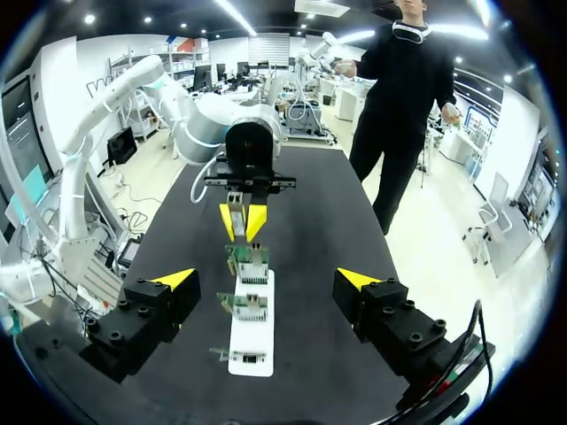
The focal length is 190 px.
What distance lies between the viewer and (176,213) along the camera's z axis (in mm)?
514

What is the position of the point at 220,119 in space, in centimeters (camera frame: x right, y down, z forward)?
(-11.3, -18.7, 35.6)

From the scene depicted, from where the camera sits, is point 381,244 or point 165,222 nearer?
point 381,244

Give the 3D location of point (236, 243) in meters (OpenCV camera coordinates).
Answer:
(-0.088, 0.090, 0.443)

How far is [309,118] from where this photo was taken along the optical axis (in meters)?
2.33

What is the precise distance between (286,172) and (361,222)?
31.3 centimetres

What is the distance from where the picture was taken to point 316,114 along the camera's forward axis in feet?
7.54

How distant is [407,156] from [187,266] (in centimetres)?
108.9

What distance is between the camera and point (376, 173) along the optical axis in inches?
80.65

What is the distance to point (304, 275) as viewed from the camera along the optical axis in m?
0.38

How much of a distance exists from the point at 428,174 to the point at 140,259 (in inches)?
130.90

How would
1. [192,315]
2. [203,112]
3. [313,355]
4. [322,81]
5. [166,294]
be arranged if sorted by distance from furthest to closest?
[322,81], [203,112], [192,315], [313,355], [166,294]

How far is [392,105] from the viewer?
2.246ft

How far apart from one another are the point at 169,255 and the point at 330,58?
251.1 centimetres

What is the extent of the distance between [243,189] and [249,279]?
0.17 meters

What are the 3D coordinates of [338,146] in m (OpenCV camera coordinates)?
(0.970, -0.898, 2.568)

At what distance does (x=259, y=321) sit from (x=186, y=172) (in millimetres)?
595

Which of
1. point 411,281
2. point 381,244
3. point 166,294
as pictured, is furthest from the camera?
point 411,281

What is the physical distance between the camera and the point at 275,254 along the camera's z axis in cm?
42.3

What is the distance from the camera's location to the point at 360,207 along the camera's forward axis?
0.53 m

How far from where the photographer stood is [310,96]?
4.41 meters

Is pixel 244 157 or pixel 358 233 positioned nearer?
pixel 244 157

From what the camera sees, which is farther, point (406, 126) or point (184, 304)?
point (406, 126)
